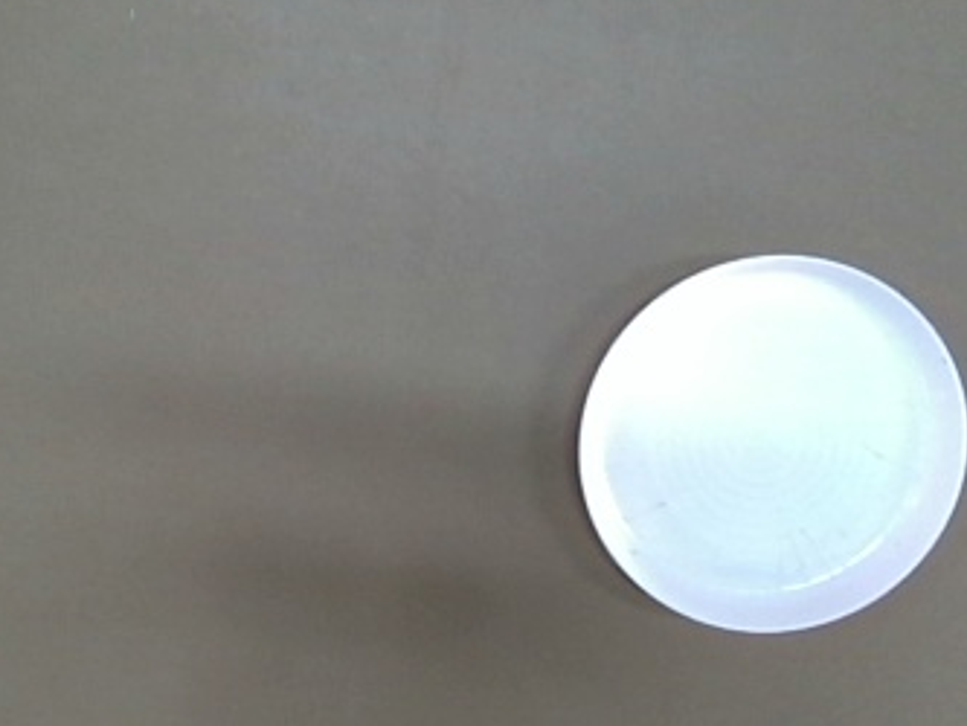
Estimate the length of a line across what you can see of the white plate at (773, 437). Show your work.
Actual span ≈ 18.5 cm
Edges: (773, 257), (773, 631)
Span in the image = 631 − 257 = 374 px
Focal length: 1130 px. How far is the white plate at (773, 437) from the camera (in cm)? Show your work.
Distance from the camera = focal length × actual span / span in the image = 1130 × 18.5 / 374 = 55.9 cm
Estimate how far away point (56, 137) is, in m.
0.55
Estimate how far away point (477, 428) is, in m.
0.56
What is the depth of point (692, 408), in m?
0.55
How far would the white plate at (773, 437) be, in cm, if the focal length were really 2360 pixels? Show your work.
Distance from the camera = focal length × actual span / span in the image = 2360 × 18.5 / 374 = 116.7 cm
